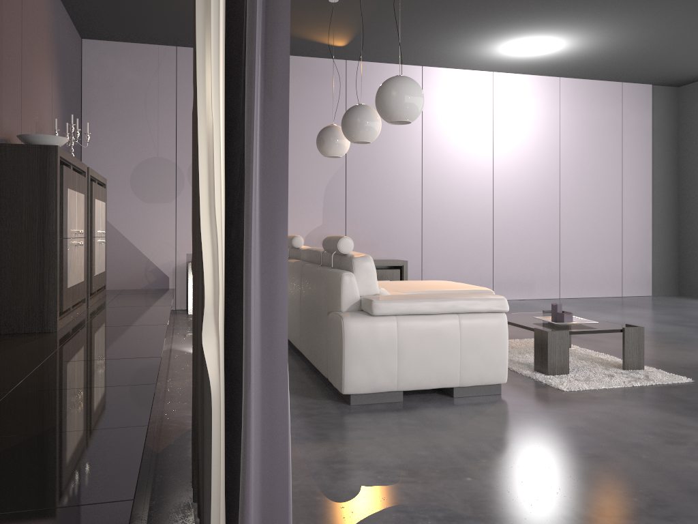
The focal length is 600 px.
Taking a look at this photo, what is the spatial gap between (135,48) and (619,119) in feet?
21.0

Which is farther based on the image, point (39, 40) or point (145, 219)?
point (145, 219)

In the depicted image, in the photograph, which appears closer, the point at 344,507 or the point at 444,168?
the point at 344,507

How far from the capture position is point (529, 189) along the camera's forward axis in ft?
26.4

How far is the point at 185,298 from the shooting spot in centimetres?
689

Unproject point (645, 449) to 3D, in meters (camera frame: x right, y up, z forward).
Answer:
(1.20, -0.88, 2.44)

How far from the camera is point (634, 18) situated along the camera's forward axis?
5963 millimetres

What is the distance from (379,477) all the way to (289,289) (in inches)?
96.8

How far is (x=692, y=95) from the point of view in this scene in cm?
848

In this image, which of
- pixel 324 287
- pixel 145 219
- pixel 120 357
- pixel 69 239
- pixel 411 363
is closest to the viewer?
pixel 120 357

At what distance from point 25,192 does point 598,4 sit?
5043mm

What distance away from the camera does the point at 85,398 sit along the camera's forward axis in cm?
208

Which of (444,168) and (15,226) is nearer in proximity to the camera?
(15,226)

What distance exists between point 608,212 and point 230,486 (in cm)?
781

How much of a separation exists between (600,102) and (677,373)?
5.49 m

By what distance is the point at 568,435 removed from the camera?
261 cm

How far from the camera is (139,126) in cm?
677

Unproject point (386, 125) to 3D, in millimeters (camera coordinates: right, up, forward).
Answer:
(472, 1334, 7536)

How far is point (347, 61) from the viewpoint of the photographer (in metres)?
7.40

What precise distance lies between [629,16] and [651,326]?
9.87 feet

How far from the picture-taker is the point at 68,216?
3.72 m

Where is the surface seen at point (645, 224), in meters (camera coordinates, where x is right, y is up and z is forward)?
(4.20, 0.11, 8.54)

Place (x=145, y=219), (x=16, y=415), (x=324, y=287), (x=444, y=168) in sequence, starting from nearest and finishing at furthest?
(x=16, y=415)
(x=324, y=287)
(x=145, y=219)
(x=444, y=168)
